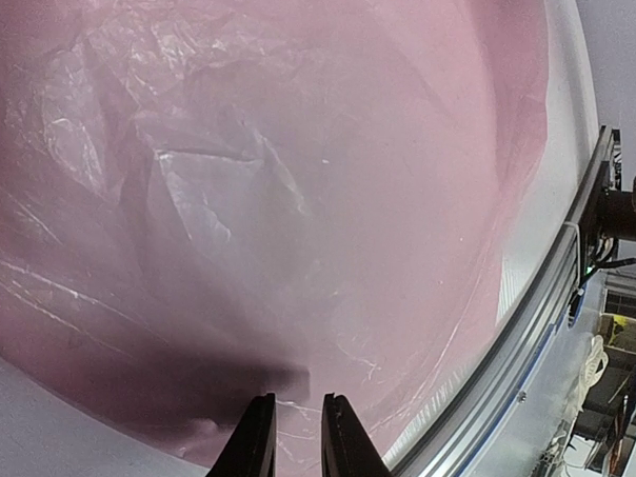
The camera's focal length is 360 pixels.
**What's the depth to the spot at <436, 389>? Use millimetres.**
Roughly 195 mm

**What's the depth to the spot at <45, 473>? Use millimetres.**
Roughly 74 mm

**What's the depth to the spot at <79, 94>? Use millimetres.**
Roughly 71 mm

